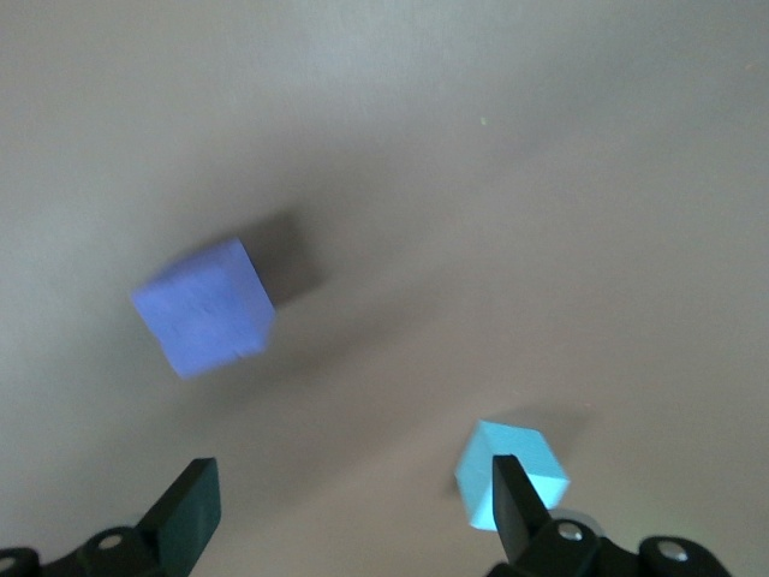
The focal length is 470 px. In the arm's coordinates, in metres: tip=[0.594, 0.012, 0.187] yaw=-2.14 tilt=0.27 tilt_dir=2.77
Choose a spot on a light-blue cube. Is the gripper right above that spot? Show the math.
Light-blue cube: at (493, 439)
Spot straight below the gripper: (354, 275)
Error right in the image ≈ 0.108 m
Error up in the image ≈ -0.141 m
Image right, in the arm's axes = (cos(yaw), sin(yaw)) = (cos(-2.14), sin(-2.14)) = (-0.539, -0.842)
Image up, in the arm's axes = (-sin(yaw), cos(yaw)) = (0.842, -0.539)
Move = error right × image right + error up × image up = 0.108 × (-0.539, -0.842) + (-0.141) × (0.842, -0.539) = (-0.177, -0.015) m
New position = tip + move = (0.594, 0.012) + (-0.177, -0.015) = (0.417, -0.003) m
Distance to move = √((-0.177)² + (-0.015)²) = 0.178 m
Lined up (within 0.02 m)? 0.178 ≥ 0.02, so no
